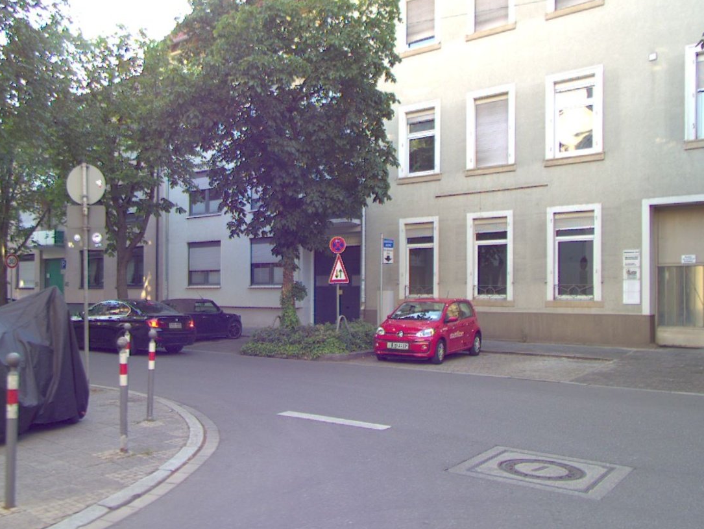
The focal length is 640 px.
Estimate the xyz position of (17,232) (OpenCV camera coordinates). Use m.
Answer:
(-16.73, -1.60, 30.00)

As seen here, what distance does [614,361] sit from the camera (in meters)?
14.7

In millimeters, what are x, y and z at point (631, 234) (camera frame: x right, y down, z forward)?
(7404, -769, 18588)

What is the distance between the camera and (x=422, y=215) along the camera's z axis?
21850 mm

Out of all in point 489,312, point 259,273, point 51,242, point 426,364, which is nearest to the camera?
point 426,364

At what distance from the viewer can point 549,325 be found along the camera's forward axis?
19.6 m

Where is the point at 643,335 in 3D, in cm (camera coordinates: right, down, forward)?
(766, 184, 1837)

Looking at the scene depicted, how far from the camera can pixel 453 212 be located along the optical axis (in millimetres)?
21256

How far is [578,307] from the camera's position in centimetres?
1924

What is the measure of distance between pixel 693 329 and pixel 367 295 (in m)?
9.55

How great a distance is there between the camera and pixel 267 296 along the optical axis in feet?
82.6

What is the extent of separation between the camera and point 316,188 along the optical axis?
54.0 ft

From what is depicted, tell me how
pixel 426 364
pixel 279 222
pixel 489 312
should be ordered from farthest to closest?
pixel 489 312 > pixel 279 222 > pixel 426 364

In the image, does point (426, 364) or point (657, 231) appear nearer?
point (426, 364)

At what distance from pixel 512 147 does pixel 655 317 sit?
606 cm

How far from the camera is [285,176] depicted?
15825 mm

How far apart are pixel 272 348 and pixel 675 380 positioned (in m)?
8.81

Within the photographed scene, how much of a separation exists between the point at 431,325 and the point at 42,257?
90.1ft

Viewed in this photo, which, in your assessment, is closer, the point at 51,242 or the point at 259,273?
the point at 259,273

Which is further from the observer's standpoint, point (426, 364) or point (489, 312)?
point (489, 312)

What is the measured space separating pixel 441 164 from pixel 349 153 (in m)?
6.01

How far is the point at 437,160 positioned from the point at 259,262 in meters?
10.2

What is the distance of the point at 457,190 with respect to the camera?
21.3 meters
